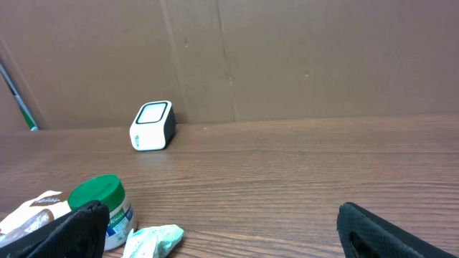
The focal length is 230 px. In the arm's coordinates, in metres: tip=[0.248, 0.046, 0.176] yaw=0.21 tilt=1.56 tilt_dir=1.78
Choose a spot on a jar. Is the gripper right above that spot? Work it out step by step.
Jar: at (102, 188)
Going straight down, the gripper lands: below the picture
Error right in the picture ≈ -0.187 m
Error up in the picture ≈ 0.174 m
Picture right, in the arm's axes = (cos(yaw), sin(yaw)) = (cos(0.21), sin(0.21)) = (0.978, 0.208)
Picture up, in the arm's axes = (-sin(yaw), cos(yaw)) = (-0.208, 0.978)
Move = error right × picture right + error up × picture up = -0.187 × (0.978, 0.208) + 0.174 × (-0.208, 0.978) = (-0.219, 0.131) m
Target = tip + move = (0.248, 0.046) + (-0.219, 0.131) = (0.029, 0.177) m
Distance to move = √((-0.219)² + 0.131²) = 0.255 m
Lined up (within 0.02 m)? 0.255 ≥ 0.02, so no
